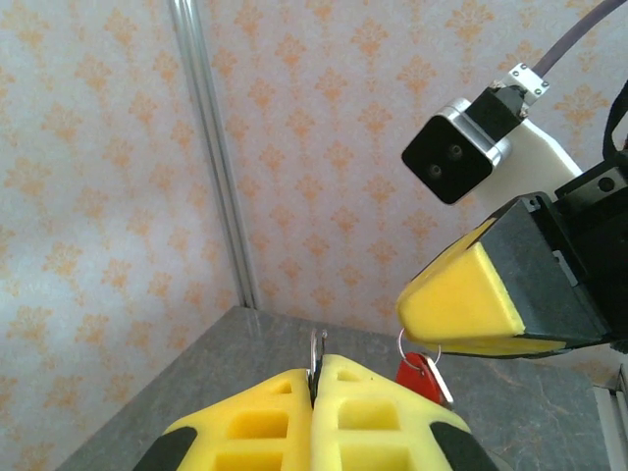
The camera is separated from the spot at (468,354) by 6.5in.
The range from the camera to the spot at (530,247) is 5.8in.
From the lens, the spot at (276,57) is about 26.4in away.
